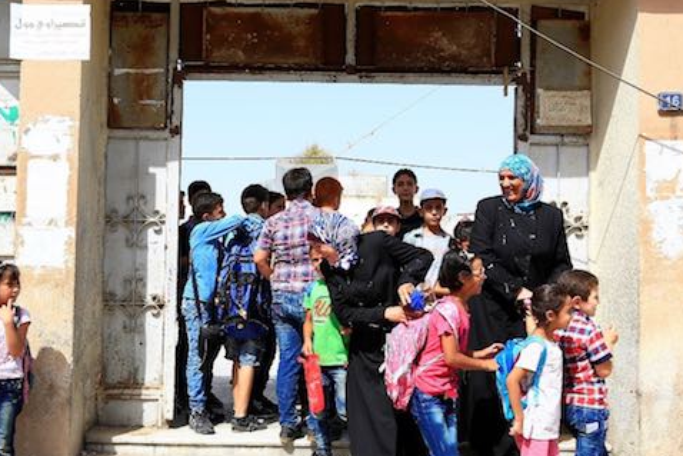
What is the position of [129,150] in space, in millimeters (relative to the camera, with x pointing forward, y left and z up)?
(6134, 1568, 570)

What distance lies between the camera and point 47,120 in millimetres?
5273

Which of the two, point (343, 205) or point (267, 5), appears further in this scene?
point (343, 205)

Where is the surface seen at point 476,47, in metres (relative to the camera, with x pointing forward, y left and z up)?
(6.35, -1.00, 1.34)

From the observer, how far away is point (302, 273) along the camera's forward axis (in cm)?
539

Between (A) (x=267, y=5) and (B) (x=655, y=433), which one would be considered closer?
(B) (x=655, y=433)

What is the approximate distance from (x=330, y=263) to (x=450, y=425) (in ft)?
3.76

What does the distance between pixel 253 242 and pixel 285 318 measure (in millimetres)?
883

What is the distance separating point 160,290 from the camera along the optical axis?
611 centimetres

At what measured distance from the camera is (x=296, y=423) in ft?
18.3

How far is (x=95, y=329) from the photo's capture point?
5872 mm

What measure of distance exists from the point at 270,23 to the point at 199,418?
2.94 metres

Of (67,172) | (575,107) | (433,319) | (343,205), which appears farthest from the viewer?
(343,205)

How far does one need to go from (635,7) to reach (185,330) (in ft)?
12.7

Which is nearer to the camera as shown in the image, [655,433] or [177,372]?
[655,433]

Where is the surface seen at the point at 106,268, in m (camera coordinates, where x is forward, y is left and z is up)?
(6.09, 1.73, -0.29)

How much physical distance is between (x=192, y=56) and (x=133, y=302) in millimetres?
1873

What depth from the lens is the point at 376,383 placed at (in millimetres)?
4807

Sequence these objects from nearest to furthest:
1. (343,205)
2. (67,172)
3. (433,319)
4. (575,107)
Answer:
(433,319) < (67,172) < (575,107) < (343,205)

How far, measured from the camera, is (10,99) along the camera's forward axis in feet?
20.0

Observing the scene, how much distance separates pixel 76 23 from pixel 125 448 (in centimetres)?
283

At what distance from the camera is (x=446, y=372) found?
4.47 meters

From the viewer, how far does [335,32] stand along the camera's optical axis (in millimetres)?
6291
